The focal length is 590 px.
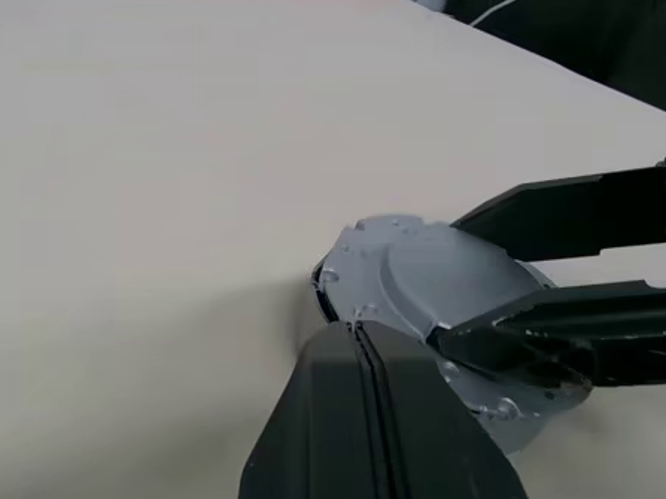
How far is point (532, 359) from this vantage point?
0.494ft

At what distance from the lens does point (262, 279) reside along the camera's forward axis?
0.763 ft

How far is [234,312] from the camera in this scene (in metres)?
0.21

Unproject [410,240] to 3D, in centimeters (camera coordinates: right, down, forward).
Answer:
(2.6, -0.2, 20.0)

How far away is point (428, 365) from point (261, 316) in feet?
0.47

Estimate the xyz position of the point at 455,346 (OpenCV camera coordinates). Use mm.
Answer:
(33, 27, 160)

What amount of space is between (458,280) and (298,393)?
0.12 metres

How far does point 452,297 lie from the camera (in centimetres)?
17.8

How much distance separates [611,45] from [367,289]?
3.062ft

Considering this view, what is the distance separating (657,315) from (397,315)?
0.07m

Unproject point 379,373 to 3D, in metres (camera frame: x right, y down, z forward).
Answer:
(0.006, 0.016, 0.074)

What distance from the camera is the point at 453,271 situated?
0.624 ft

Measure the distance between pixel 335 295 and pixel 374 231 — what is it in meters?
0.04

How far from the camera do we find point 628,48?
932 mm

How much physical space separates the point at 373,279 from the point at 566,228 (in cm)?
7.0

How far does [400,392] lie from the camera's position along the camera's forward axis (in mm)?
70

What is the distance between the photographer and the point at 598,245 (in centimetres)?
20.4

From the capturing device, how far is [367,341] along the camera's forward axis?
0.09 metres
